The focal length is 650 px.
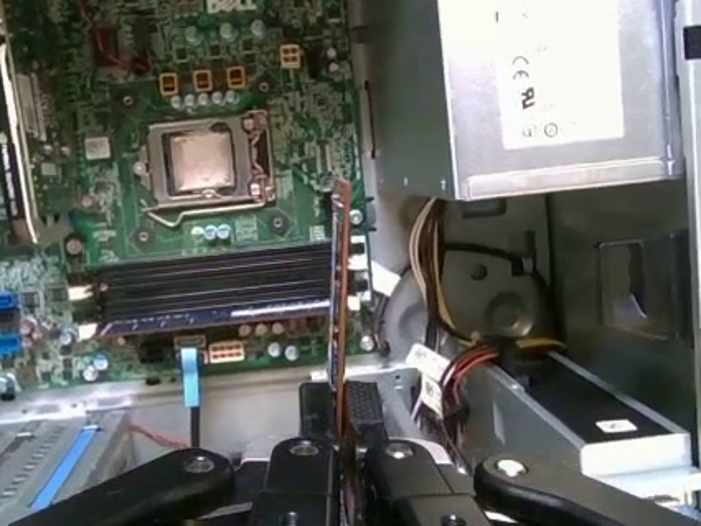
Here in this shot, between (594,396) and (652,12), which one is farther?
(594,396)

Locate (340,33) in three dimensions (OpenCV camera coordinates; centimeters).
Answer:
(-0.6, -12.6, 35.4)

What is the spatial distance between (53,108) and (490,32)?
21.5cm

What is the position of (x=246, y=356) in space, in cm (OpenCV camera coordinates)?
(-6.0, 5.3, 37.1)

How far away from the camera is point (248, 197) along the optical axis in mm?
355

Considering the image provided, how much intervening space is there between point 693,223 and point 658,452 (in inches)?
3.30

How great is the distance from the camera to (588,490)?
108 mm

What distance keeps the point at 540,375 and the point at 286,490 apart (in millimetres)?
247

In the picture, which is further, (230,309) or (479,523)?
(230,309)

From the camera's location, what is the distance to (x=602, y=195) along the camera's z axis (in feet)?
1.053

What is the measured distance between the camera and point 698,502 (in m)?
0.252

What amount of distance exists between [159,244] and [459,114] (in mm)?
199

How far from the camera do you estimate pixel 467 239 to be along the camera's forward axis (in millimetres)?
390

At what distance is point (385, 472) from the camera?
115mm

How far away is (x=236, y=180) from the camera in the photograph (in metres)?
0.352

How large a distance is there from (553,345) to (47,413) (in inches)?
11.37

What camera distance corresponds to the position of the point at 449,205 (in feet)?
1.259

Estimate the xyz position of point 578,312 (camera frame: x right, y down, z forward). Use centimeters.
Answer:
(12.2, 2.6, 36.8)

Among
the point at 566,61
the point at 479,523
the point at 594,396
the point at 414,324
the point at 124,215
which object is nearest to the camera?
the point at 479,523

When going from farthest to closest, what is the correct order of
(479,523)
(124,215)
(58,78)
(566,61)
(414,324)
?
(414,324) > (124,215) > (58,78) > (566,61) > (479,523)

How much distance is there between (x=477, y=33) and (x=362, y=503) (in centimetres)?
16.2

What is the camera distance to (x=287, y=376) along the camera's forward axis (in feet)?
1.272

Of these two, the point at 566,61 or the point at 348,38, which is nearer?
the point at 566,61
